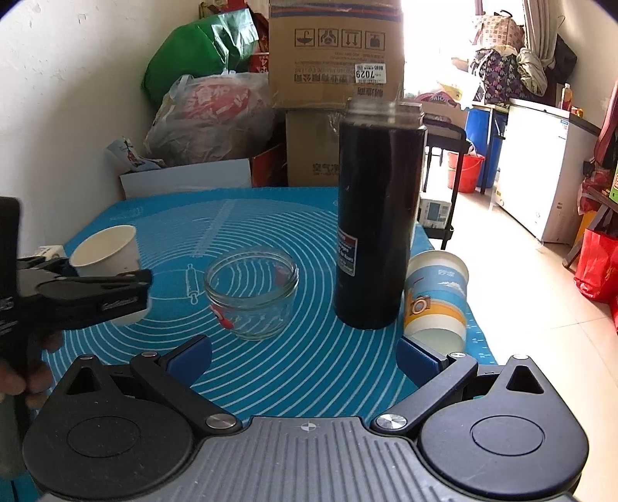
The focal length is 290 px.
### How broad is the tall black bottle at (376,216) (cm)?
about 5.9 centimeters

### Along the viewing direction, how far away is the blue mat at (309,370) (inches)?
about 8.7 inches

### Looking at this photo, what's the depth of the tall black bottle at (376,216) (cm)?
about 19.9 centimeters

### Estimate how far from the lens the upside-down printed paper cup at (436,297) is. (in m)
about 0.210 meters

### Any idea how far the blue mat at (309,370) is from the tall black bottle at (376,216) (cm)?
about 13.0 centimeters

